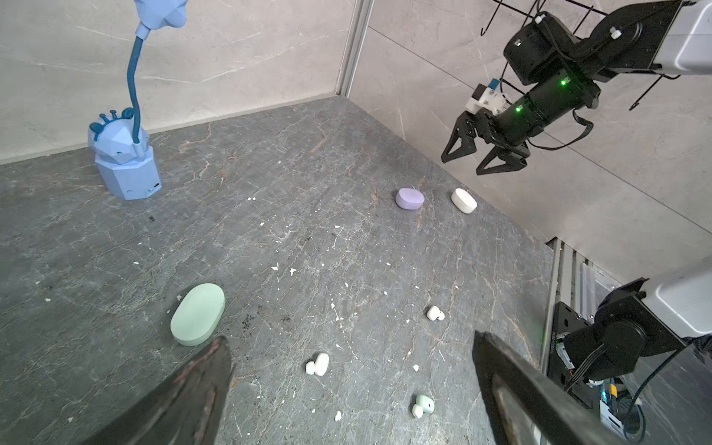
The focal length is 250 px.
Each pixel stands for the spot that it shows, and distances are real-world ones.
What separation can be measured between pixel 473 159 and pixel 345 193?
401 mm

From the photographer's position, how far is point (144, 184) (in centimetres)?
34.8

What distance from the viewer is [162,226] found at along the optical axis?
1.114ft

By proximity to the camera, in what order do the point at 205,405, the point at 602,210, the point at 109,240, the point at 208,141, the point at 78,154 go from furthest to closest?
the point at 602,210 → the point at 208,141 → the point at 78,154 → the point at 109,240 → the point at 205,405

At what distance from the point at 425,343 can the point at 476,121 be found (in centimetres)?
34.0

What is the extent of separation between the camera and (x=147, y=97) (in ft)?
1.432

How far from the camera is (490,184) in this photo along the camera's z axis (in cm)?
68.0

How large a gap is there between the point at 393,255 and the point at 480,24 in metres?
0.522

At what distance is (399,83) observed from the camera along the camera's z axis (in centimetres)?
72.6

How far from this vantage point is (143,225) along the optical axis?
0.332 meters

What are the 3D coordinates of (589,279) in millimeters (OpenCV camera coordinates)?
(522, 145, 555)

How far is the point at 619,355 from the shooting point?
1.074 feet

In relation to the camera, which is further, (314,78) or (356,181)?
(314,78)

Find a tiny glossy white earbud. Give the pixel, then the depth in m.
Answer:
(318, 363), 0.280 m

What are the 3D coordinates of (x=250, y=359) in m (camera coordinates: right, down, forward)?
(-0.116, 0.154, 0.274)

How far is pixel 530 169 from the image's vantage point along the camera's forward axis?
609 mm

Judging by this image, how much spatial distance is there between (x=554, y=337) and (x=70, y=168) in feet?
2.563

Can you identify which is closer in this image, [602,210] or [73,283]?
[73,283]
